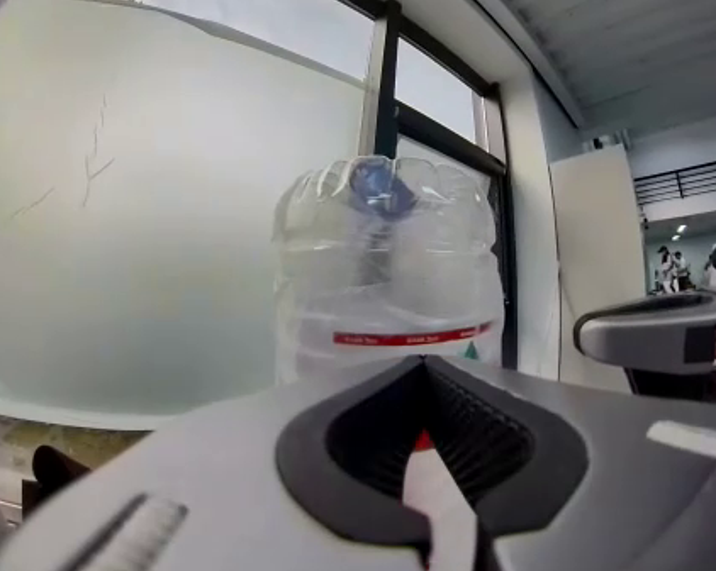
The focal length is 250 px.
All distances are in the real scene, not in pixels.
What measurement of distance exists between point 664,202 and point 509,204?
4611 mm

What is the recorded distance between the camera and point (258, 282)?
76.1cm

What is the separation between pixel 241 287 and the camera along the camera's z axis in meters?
0.74

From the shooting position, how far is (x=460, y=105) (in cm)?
123.9

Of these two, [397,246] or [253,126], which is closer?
[397,246]

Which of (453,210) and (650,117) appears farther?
(650,117)

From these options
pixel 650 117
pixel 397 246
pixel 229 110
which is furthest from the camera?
pixel 650 117

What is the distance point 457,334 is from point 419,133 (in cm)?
103.3

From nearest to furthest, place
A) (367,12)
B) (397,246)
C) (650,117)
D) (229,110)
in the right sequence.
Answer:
1. (397,246)
2. (229,110)
3. (367,12)
4. (650,117)

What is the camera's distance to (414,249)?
18.7 cm

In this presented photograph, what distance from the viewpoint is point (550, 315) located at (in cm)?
111.1

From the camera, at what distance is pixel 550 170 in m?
1.04

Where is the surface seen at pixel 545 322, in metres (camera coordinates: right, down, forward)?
(0.973, 0.242, 1.138)

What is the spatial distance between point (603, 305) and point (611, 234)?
0.35 meters

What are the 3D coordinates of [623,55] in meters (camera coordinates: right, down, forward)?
(1.972, -1.751, 0.759)

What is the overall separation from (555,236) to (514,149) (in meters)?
0.63

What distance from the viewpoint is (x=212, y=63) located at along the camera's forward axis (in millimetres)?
611

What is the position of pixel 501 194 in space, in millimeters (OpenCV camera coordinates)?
(846, -538, 1292)

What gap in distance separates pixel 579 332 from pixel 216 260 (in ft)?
2.59

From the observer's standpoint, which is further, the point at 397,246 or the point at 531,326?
the point at 531,326

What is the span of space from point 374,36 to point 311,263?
4.374 feet

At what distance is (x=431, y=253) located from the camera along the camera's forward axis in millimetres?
189

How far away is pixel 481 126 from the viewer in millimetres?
1355
